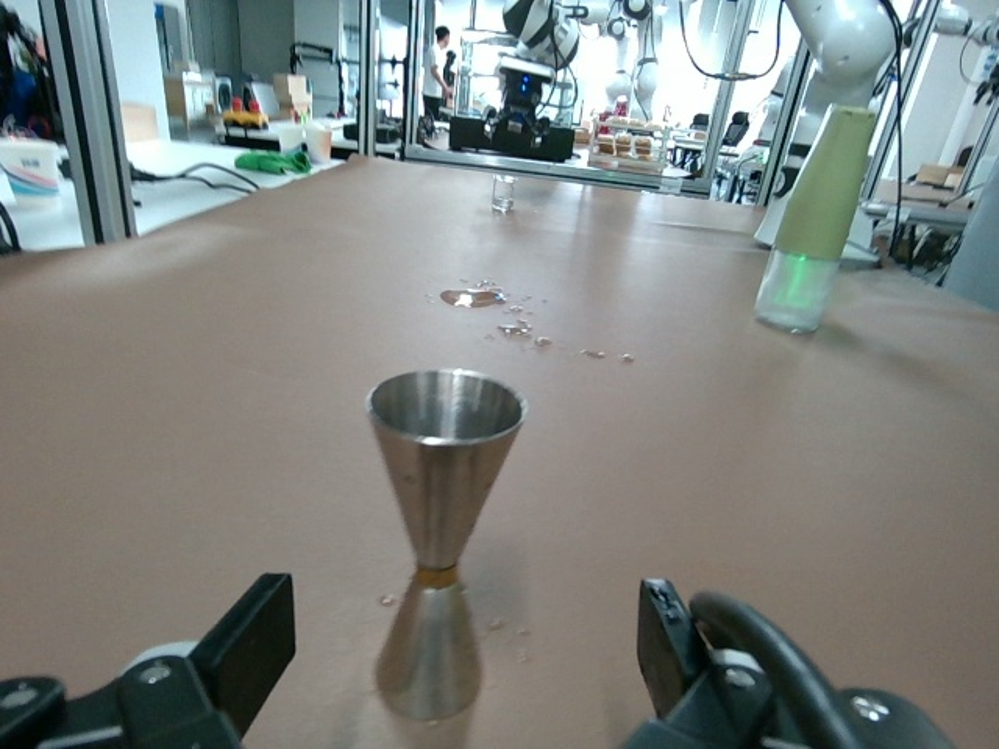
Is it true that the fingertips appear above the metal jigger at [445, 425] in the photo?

No.

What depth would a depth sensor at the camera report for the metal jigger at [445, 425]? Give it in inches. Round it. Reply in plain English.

Somewhere near 8 in.

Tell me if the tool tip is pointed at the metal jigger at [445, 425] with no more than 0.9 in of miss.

No

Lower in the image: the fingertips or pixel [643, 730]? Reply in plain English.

Pixel [643, 730] is lower in the image.

